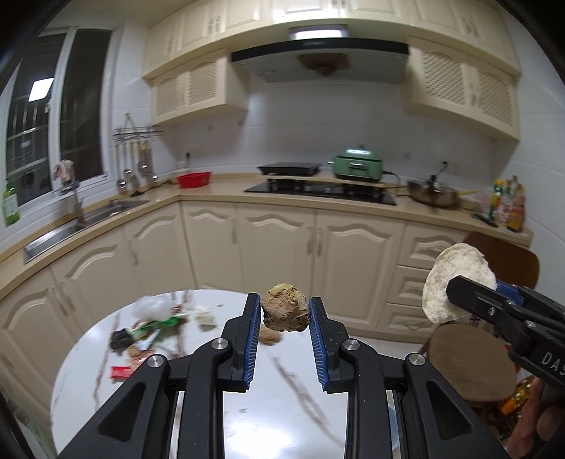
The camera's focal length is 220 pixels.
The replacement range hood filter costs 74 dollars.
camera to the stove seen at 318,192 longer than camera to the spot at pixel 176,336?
Yes.
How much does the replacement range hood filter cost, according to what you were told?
74 dollars
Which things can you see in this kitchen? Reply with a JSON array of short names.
["table", "brown lump", "sink", "tap", "cupboards", "range hood", "stove", "cooking pot", "bowl", "hanging utensils", "window", "bottles"]
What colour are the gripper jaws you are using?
Black
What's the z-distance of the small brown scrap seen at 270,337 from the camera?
About 37.5 cm.
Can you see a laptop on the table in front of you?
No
